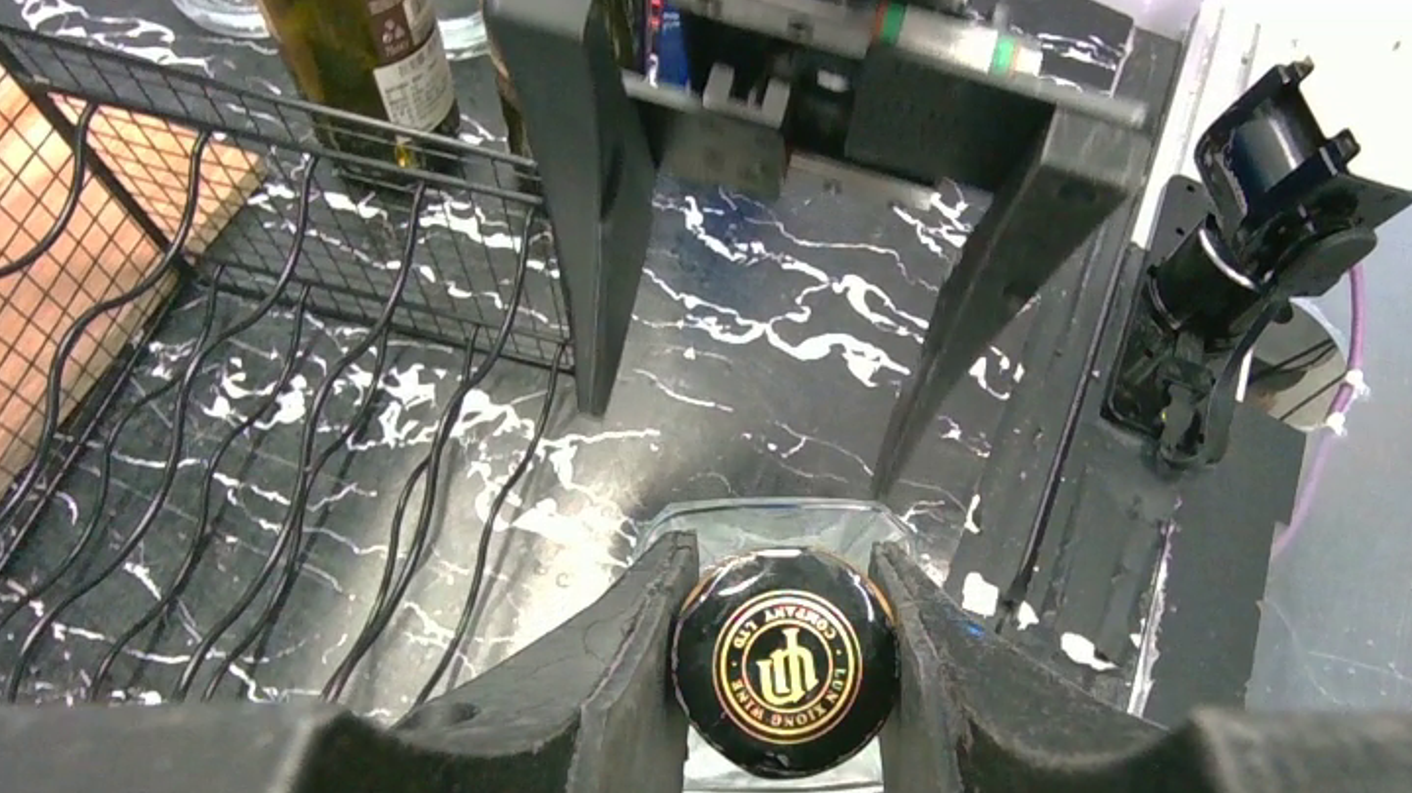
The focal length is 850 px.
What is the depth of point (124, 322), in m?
0.386
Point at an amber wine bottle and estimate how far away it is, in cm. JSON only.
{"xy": [352, 20], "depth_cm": 36.2}
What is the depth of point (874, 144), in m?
0.197
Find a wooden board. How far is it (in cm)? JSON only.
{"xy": [99, 262], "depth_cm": 39.4}
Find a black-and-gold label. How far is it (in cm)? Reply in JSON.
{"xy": [786, 650], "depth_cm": 10.7}
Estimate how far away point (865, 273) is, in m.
0.482
